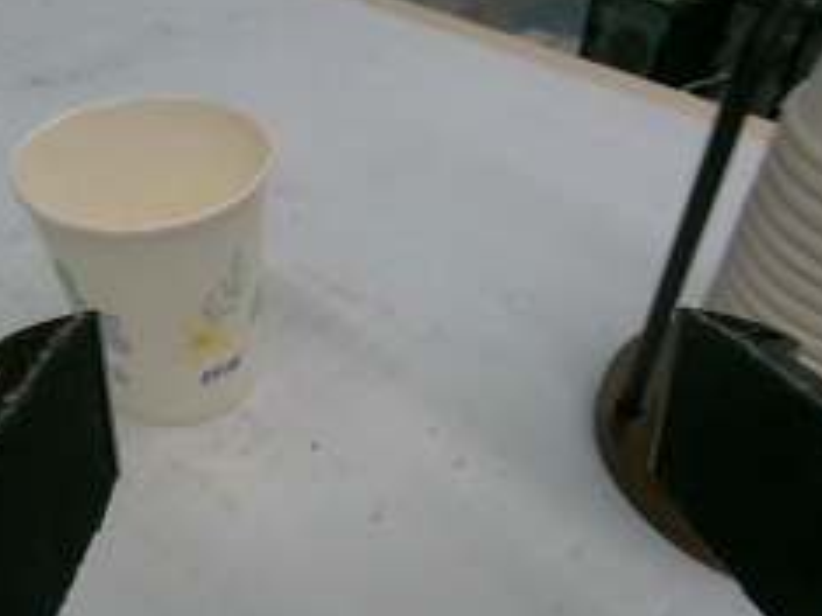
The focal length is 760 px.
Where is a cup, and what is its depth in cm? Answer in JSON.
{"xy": [141, 169], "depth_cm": 23.7}
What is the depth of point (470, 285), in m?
0.30
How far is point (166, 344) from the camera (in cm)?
22.0
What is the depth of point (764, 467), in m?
0.09
